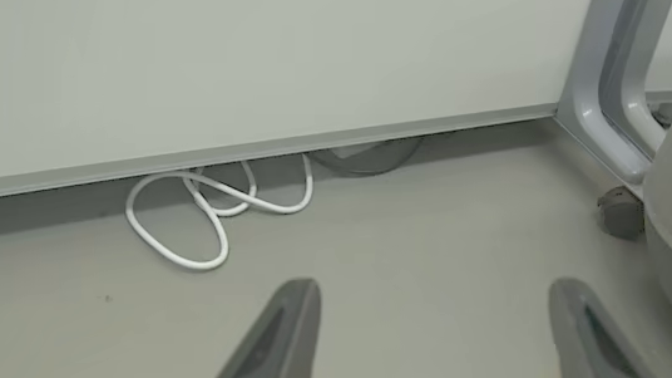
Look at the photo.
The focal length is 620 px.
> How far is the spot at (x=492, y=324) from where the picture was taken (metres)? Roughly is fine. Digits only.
0.58
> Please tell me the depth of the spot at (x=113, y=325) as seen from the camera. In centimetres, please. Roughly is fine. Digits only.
58
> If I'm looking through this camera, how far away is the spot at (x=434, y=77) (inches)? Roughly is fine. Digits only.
27
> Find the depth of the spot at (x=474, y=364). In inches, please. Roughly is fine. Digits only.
22
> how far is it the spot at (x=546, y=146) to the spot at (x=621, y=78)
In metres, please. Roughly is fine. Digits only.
0.13
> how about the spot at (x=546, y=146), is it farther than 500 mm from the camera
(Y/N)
Y.
